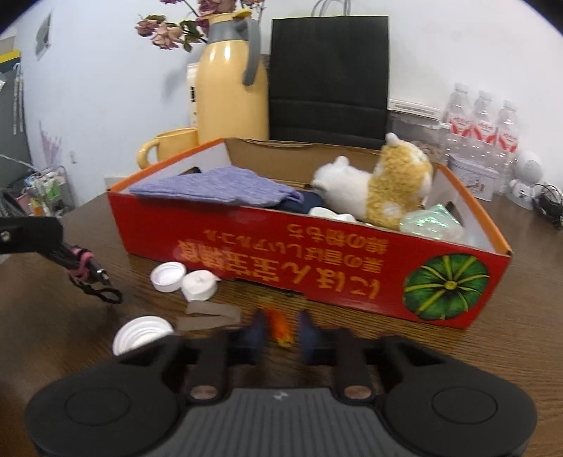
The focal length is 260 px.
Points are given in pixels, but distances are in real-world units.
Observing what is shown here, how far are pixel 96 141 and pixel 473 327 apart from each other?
4.790ft

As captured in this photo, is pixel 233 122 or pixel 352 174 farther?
pixel 233 122

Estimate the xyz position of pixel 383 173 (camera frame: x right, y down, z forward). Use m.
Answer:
(0.096, -0.077, 0.227)

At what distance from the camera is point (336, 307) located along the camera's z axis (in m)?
0.184

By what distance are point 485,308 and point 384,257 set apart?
0.423 ft

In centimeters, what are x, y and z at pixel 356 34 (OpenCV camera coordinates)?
(14.2, -41.6, 35.0)

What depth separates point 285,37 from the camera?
40.9cm

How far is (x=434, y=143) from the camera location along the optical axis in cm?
40.0

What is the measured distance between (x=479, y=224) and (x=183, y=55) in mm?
870

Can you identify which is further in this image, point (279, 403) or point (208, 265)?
point (208, 265)

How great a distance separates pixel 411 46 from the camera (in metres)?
0.390

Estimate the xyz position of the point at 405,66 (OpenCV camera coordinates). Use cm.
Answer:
(27.8, -42.1, 42.7)

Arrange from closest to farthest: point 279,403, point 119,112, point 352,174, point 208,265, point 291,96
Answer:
point 279,403 < point 208,265 < point 352,174 < point 291,96 < point 119,112

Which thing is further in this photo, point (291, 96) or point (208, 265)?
point (291, 96)

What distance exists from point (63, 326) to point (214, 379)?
196 mm

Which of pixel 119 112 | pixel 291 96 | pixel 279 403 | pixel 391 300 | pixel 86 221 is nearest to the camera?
pixel 279 403

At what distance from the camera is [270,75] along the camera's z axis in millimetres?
469

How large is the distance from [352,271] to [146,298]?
0.520 feet

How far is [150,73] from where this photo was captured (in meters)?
0.670

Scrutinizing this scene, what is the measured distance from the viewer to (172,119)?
2.443ft

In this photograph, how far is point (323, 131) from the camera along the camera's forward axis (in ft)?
1.607

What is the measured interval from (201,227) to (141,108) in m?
0.912

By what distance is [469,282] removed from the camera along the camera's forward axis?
0.135m
